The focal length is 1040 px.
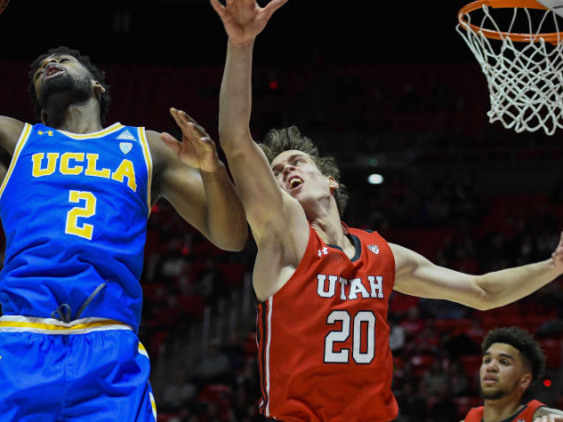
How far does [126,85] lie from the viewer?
72.2 ft

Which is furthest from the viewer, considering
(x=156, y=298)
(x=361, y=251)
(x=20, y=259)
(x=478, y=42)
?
(x=156, y=298)

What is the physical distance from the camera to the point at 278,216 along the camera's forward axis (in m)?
3.94

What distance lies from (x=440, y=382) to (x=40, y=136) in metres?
9.39

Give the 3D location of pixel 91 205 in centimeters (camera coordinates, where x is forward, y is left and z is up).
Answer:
(358, 66, 2)

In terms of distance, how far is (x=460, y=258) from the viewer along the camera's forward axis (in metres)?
16.2

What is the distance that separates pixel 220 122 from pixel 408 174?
1625 cm

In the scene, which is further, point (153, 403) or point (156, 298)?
point (156, 298)

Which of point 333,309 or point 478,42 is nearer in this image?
point 333,309

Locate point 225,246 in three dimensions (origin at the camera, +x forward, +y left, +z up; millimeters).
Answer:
(3901, 210, -134)

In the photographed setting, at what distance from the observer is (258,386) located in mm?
12945

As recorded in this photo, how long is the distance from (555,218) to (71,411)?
14259 millimetres

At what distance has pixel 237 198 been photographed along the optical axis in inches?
151

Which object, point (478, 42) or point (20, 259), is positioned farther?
point (478, 42)

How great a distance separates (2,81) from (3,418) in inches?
765

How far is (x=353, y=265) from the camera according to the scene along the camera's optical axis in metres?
4.08

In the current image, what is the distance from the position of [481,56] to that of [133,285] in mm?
3583

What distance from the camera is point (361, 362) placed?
3.94m

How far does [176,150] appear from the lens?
3.66 m

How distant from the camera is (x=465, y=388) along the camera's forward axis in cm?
1237

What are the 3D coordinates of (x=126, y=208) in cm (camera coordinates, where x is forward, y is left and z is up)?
(365, 54, 1)

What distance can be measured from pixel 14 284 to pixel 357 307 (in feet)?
4.27

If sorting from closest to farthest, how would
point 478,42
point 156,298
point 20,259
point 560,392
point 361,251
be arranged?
1. point 20,259
2. point 361,251
3. point 478,42
4. point 560,392
5. point 156,298
